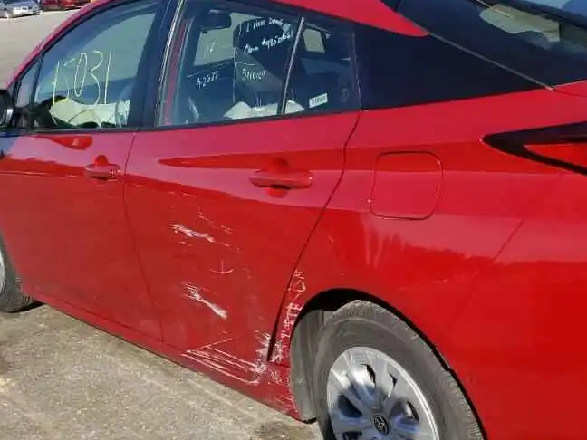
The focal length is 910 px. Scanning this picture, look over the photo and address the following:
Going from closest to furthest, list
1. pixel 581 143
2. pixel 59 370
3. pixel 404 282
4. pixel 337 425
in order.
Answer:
pixel 581 143
pixel 404 282
pixel 337 425
pixel 59 370

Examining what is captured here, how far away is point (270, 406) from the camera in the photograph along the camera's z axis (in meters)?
3.24

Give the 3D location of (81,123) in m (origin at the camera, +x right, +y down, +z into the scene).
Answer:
(-0.88, -0.41, 3.97)

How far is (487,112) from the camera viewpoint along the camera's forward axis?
2.28 meters

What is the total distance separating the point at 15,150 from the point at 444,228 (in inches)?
103

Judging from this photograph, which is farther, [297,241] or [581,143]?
[297,241]

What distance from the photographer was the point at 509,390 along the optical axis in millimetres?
2247

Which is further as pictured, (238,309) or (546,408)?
(238,309)

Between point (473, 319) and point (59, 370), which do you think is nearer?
point (473, 319)

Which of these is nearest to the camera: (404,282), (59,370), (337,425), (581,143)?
(581,143)

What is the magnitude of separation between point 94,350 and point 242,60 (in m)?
1.90

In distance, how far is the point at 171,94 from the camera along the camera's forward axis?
3365 mm

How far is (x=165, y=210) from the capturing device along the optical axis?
3.30 metres

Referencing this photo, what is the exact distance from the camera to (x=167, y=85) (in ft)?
11.1

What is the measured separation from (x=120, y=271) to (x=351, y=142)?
4.85ft

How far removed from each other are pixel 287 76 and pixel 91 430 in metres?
1.66

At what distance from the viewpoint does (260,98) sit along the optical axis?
120 inches

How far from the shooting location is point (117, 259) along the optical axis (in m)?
3.71

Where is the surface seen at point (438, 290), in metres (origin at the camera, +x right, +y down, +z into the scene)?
(0.38, 0.18, 2.33)

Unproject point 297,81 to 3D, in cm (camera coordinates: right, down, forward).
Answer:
(2, -44, 291)

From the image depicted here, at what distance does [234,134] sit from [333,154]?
20.0 inches

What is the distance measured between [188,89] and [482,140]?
140cm

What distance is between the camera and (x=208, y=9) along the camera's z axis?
131 inches
